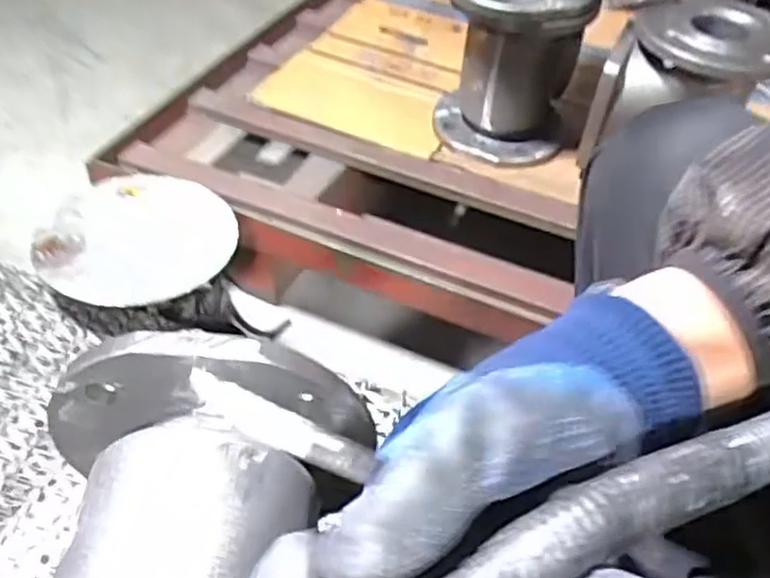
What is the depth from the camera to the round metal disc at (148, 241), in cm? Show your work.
Opposite edges: (30, 257), (239, 229)
Real size across the view ≈ 18.3 cm
Size in pixels = √((239 - 30)² + (257 - 229)²) = 211 px
Focal length ≈ 710 px
Depth = focal length · real size / size in pixels = 710 · 18.3 / 211 = 61.6 cm
